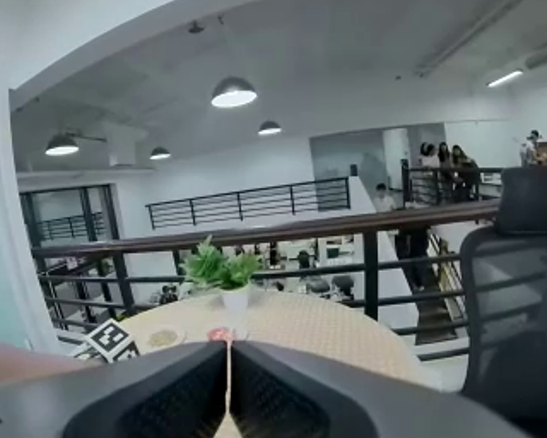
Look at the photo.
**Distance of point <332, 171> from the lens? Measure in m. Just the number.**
6.847

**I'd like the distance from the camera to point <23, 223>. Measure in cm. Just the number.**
121.9

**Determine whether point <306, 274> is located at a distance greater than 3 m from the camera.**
No.

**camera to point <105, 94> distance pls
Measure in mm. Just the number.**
4115

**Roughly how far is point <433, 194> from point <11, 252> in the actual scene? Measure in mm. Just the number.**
7104

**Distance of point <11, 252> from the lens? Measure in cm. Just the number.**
112.4

